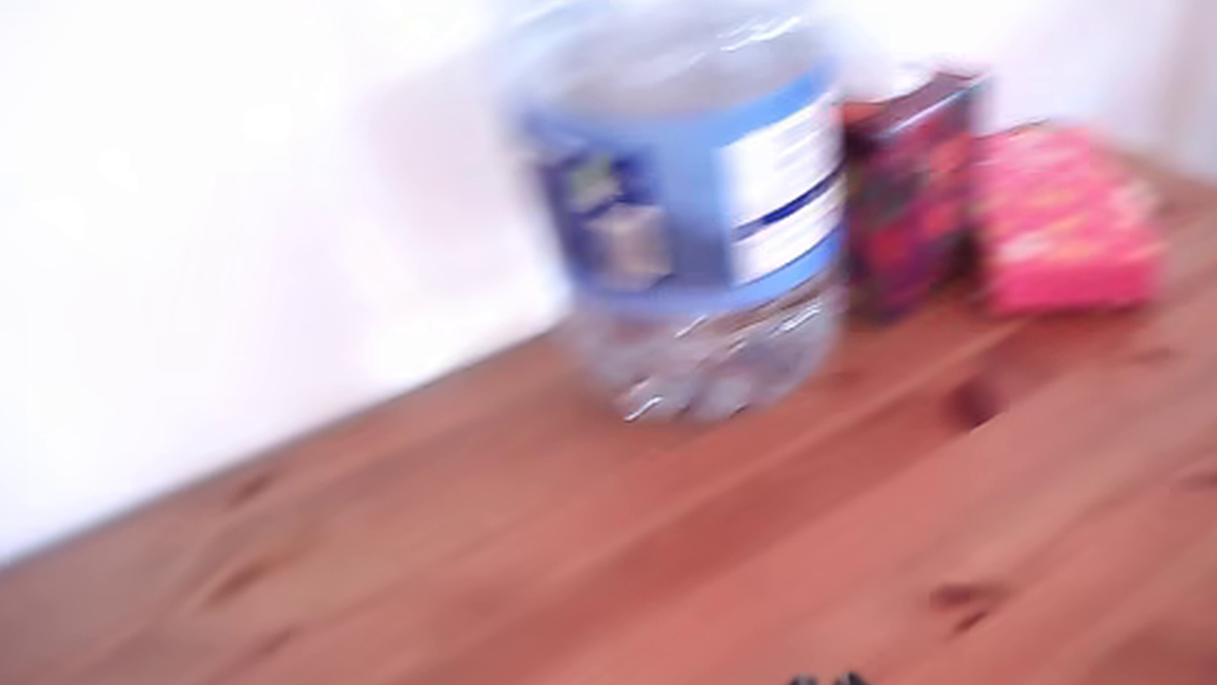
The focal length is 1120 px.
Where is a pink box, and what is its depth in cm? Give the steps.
Position in the image: (1073, 241)
Edge pixels: (977, 223), (1147, 211)
Apparent size = √((1147 - 977)² + (223 - 211)²) = 170 px
Physical size ≈ 9.9 cm
Depth = focal length × physical size / apparent size = 1120 × 9.9 / 170 = 65.2 cm
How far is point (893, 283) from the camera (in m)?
0.632
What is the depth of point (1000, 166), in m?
0.722
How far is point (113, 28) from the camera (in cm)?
45.5
